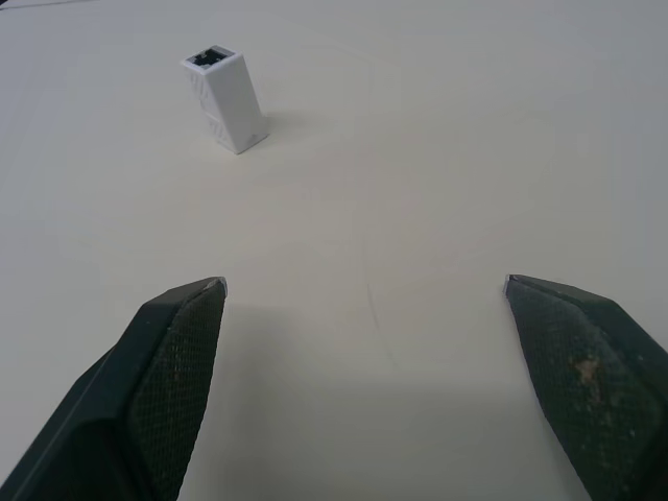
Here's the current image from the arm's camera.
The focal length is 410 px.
**nearer the camera? point (304, 337) or point (594, 395)**
point (594, 395)

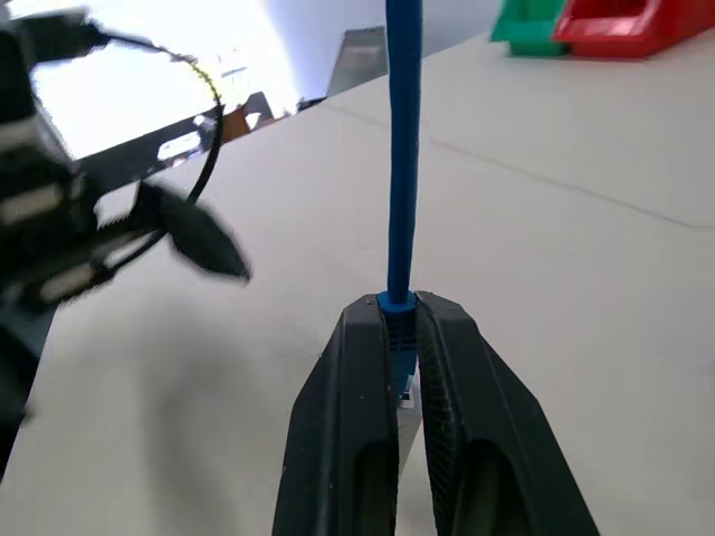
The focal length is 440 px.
**nearer the camera? point (341, 324) or point (209, 231)**
point (341, 324)

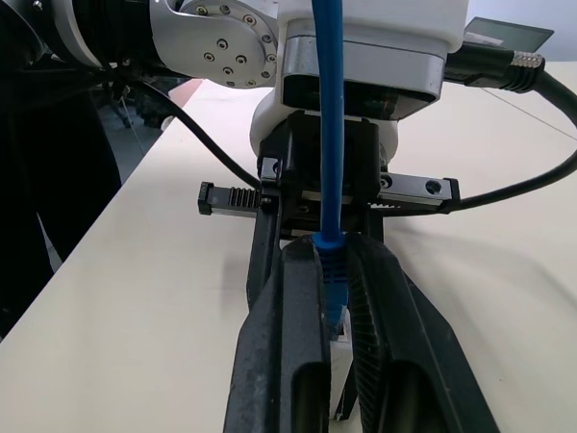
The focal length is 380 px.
**nearer the camera? point (291, 90) or point (384, 285)**
point (384, 285)

